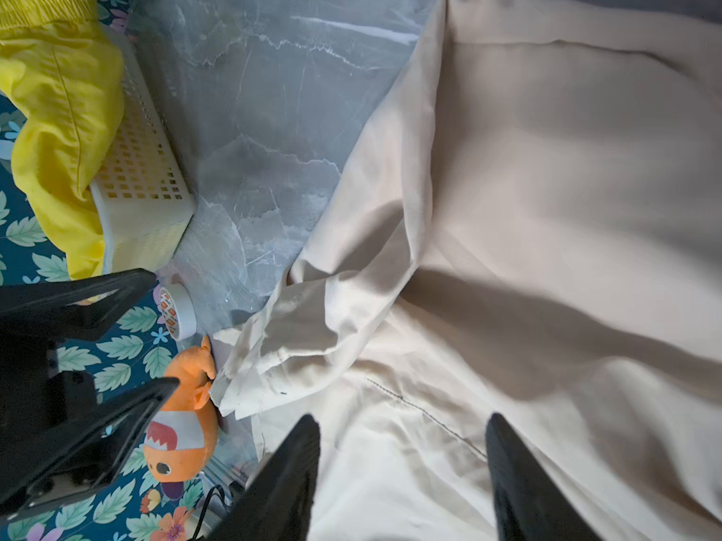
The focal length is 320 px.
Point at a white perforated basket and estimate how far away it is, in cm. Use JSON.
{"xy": [140, 194], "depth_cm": 37.7}
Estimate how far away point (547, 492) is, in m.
0.065
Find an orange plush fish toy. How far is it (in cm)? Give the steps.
Position in the image: (181, 433)
Opposite edges: (164, 493), (210, 342)
Size in the image = sqrt((210 - 164)^2 + (493 - 342)^2) = 158 px
Physical size ≈ 24.1 cm
Distance from the camera = focal length * physical size / size in the image = 320 * 24.1 / 158 = 48.8 cm
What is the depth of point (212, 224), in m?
0.417
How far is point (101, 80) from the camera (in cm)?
33.0
